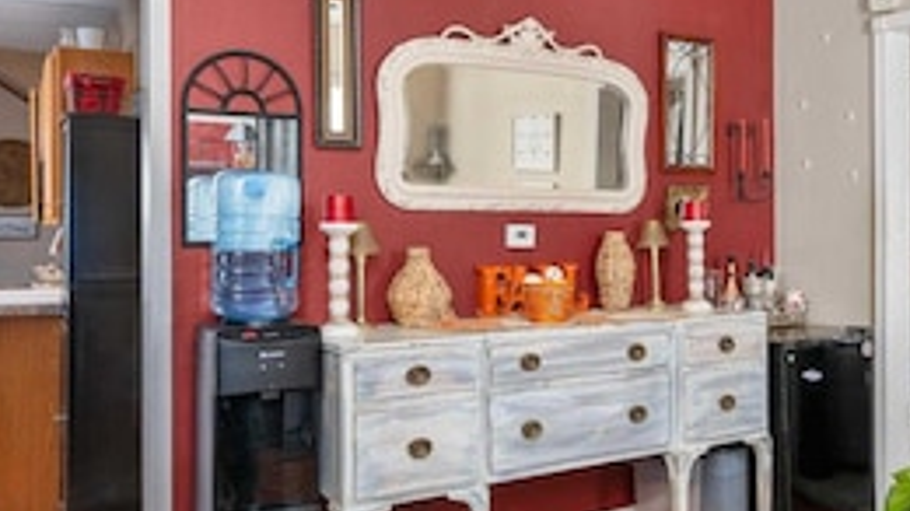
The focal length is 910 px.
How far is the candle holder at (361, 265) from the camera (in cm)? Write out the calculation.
Endpoints: (365, 222), (365, 324)
True span ≈ 34.4 cm
Apparent span = 324 - 222 = 102 px
Distance = focal length × true span / apparent span = 910 × 34.4 / 102 = 306.9 cm
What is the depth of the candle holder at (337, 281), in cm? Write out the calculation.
Endpoints: (339, 221), (339, 328)
True span ≈ 33.7 cm
Apparent span = 328 - 221 = 107 px
Distance = focal length × true span / apparent span = 910 × 33.7 / 107 = 286.6 cm
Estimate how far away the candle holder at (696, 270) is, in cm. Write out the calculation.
Endpoints: (695, 217), (696, 312)
True span ≈ 37.7 cm
Apparent span = √((696 - 695)² + (312 - 217)²) = 95 px
Distance = focal length × true span / apparent span = 910 × 37.7 / 95 = 361.1 cm
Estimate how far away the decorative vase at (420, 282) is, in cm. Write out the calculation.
Endpoints: (420, 246), (420, 328)
True span ≈ 27.7 cm
Apparent span = 328 - 246 = 82 px
Distance = focal length × true span / apparent span = 910 × 27.7 / 82 = 307.4 cm
